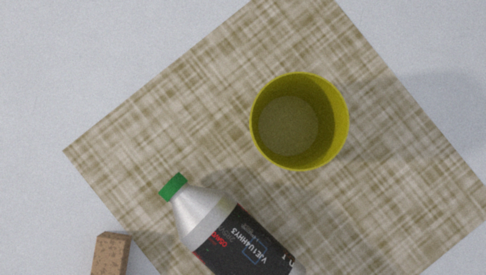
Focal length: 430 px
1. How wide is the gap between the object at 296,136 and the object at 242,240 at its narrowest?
5 cm.
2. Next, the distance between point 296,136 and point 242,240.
13 cm.
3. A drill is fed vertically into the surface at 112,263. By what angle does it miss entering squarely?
0°.
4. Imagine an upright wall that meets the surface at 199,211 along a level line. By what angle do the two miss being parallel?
55°.
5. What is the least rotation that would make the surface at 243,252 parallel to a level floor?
11°.
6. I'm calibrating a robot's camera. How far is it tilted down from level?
89°.
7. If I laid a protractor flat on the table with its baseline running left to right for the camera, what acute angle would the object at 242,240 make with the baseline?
44°.
